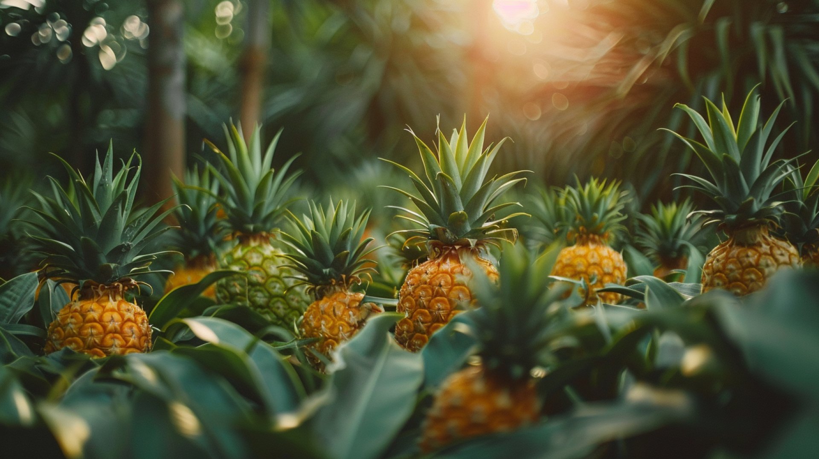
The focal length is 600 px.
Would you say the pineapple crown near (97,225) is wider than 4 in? Yes
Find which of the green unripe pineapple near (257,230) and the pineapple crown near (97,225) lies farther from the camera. The green unripe pineapple
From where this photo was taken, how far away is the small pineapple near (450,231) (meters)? About 0.755 m
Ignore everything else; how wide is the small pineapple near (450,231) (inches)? About 5.8 in
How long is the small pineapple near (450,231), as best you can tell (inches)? About 11.8 in
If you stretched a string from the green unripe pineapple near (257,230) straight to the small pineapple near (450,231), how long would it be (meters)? About 0.387 m
